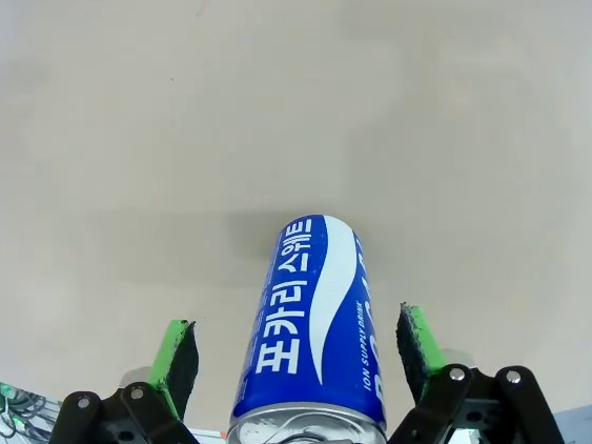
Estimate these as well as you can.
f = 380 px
Give me the range from the camera to the surface at (100, 136). Use centimetres.
20.3 centimeters.
Measure the surface at (441, 240) to the surface at (194, 128), straight line. Use centimetres.
15.7 centimeters.
Estimate the true distance between the surface at (100, 136) and the surface at (176, 45). Use centimetres.
7.2 centimeters.
Give me the direct distance from the surface at (182, 64) to the surface at (22, 123). Use centimetres.
12.6 centimeters.
